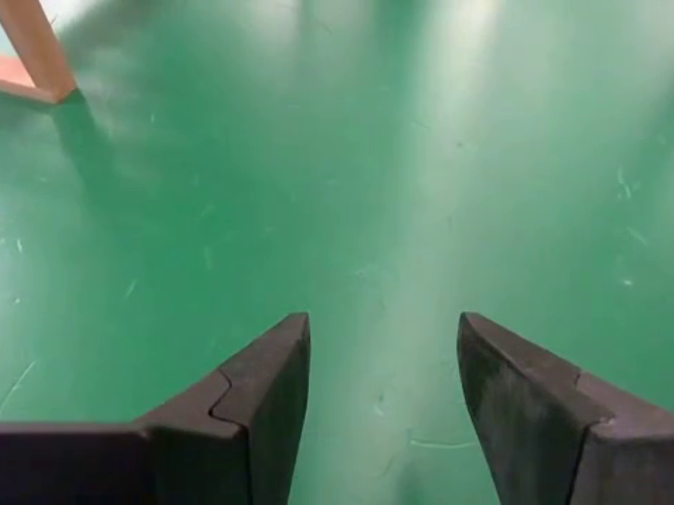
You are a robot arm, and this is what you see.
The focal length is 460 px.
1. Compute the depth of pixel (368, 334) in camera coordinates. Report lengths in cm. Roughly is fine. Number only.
17
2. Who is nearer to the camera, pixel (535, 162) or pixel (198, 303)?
pixel (198, 303)
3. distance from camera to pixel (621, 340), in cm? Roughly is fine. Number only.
16
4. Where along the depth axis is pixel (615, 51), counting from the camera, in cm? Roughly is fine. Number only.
30
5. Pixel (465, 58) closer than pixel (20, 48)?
nope
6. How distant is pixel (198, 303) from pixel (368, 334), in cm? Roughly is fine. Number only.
7
